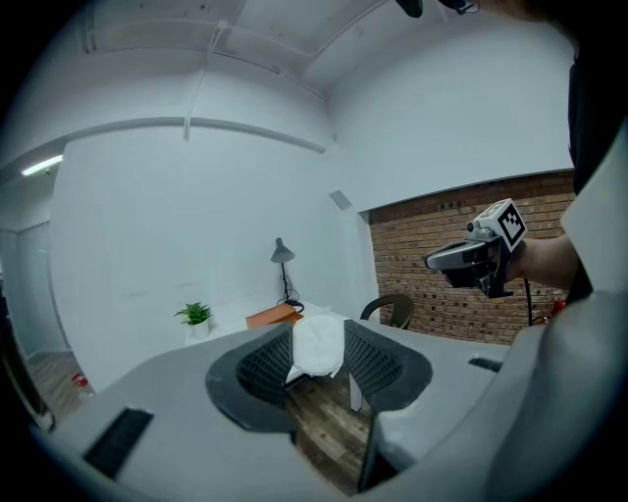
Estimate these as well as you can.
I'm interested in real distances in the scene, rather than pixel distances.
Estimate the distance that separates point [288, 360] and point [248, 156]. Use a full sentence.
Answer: distance from point [288, 360] to point [248, 156] is roughly 1.254 meters
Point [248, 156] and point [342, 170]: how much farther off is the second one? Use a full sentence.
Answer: The depth of point [342, 170] exceeds that of point [248, 156] by 0.423 meters.
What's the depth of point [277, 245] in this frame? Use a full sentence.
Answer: The camera is separated from point [277, 245] by 1.007 meters.
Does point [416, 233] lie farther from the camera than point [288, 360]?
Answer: yes
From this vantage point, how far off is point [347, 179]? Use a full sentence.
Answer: In this image, the depth of point [347, 179] is roughly 1.399 meters.
